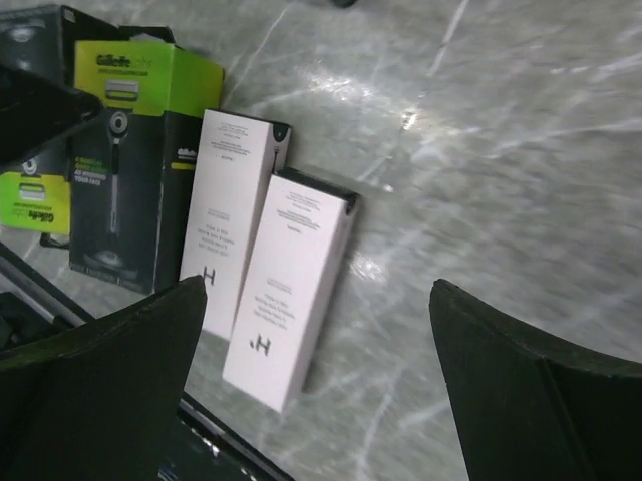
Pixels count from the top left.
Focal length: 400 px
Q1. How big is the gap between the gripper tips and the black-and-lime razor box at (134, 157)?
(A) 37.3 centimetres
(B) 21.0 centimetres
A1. B

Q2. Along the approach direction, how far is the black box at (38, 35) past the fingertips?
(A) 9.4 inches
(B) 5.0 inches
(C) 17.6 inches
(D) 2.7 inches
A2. A

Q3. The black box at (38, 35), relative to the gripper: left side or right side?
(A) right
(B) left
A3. B

